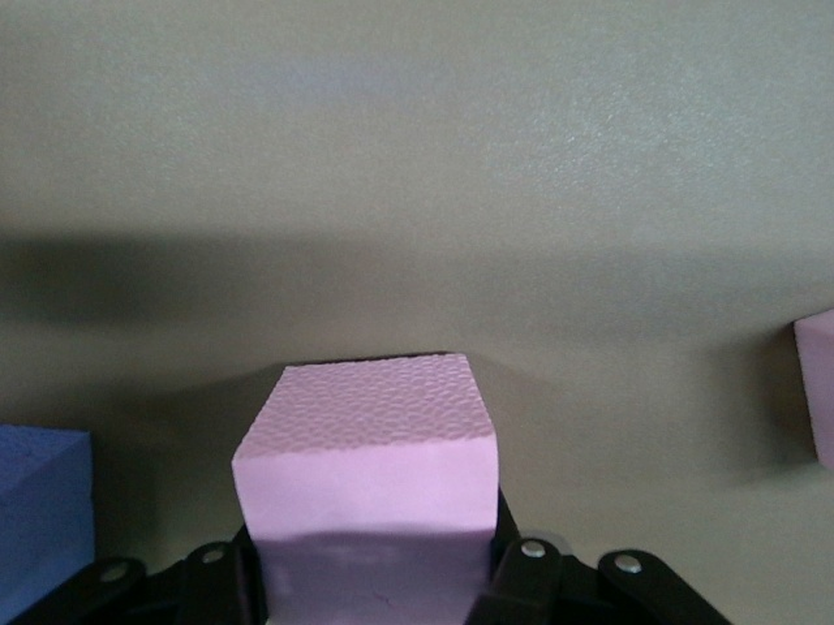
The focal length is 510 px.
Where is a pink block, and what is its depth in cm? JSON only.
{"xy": [366, 461], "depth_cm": 10.5}
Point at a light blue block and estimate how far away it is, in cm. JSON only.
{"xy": [47, 537], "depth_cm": 15.2}
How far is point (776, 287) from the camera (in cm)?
17.1
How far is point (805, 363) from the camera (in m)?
0.175
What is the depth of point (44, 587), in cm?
15.2
